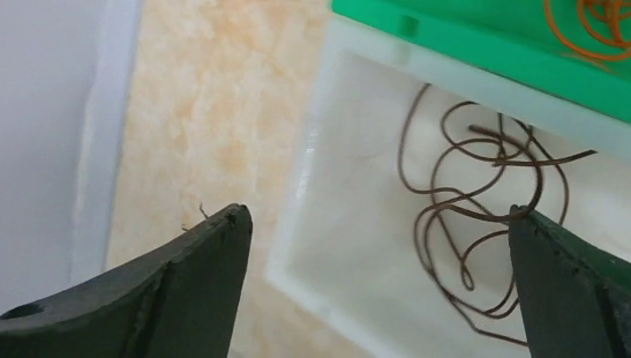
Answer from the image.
Input: The spot at (442, 230) and the spot at (155, 238): which is further from the camera?
Output: The farther one is the spot at (155, 238).
Input: What's the z-distance of the spot at (295, 77) from the camera?
Output: Depth: 30.0cm.
Input: Could you estimate how far the spot at (373, 312) is from the camera?
Output: I'd say 21.1cm.
Input: Camera-to-spot at (381, 43) range?
Output: That's 17.3cm.
Input: Find the depth of the spot at (605, 22).
Output: That's 18.5cm.
